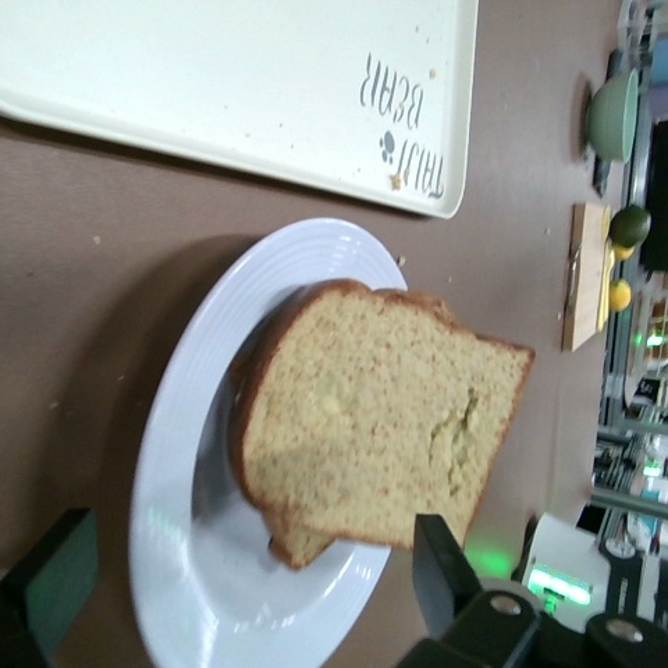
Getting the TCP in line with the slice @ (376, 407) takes forty-eight millimetres to the right and twenty-seven millimetres up.
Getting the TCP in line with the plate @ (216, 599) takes twenty millimetres to the left and forty-nine millimetres down.
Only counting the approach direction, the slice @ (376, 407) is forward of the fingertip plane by seventy-two millimetres.
